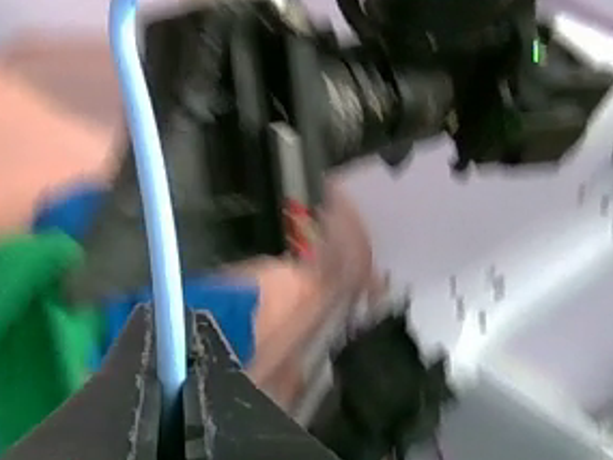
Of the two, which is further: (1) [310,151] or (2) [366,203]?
(2) [366,203]

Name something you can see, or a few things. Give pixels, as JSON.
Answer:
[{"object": "blue hanger", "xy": [149, 177]}]

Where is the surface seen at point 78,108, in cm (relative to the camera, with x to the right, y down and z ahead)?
(-22.3, -11.9, 79.7)

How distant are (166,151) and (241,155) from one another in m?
0.032

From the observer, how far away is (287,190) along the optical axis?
0.311m

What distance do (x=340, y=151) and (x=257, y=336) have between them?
0.414m

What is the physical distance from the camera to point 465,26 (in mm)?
354

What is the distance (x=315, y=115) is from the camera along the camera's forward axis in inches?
12.24

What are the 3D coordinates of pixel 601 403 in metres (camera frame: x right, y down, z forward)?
(0.312, 0.186, 0.950)

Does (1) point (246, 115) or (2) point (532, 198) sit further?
(2) point (532, 198)

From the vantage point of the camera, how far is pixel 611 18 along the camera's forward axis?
763 mm

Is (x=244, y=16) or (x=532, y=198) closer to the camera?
(x=244, y=16)

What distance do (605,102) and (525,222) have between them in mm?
497

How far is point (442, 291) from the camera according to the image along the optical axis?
2.082 feet

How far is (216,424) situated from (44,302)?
0.658ft

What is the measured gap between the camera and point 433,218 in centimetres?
93.7

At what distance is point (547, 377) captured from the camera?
95.7cm

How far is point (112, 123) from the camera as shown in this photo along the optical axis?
2.729 ft
